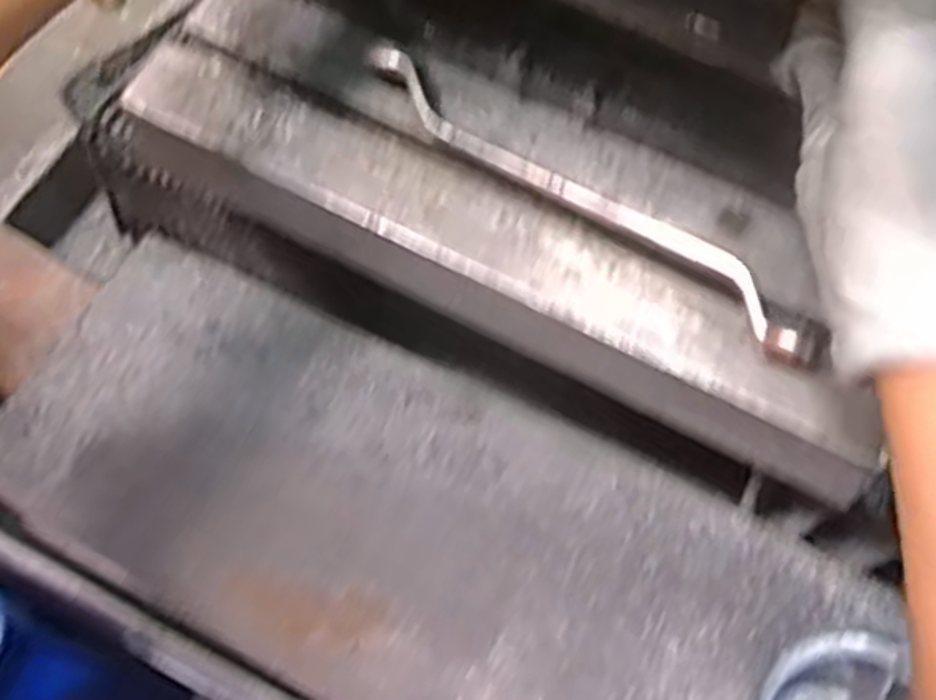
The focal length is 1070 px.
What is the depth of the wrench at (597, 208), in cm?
41.7
